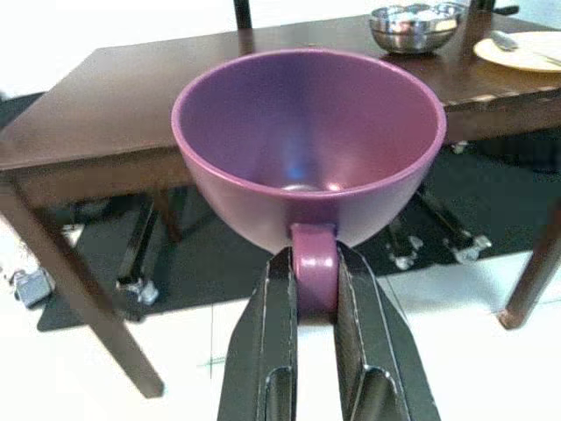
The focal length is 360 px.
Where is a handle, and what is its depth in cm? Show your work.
Position in the image: (314, 247)
Edge pixels: (314, 225), (316, 313)
Size in pixels = sqrt((316 - 314)**2 + (313 - 225)**2) = 88 px
Actual size ~ 2.4 cm
Distance from the camera = focal length * actual size / size in pixels = 360 * 2.4 / 88 = 9.8 cm
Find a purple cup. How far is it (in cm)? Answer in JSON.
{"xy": [307, 145], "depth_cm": 18.2}
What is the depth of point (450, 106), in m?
0.475
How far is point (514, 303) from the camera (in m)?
0.852
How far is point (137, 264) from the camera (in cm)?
105.1
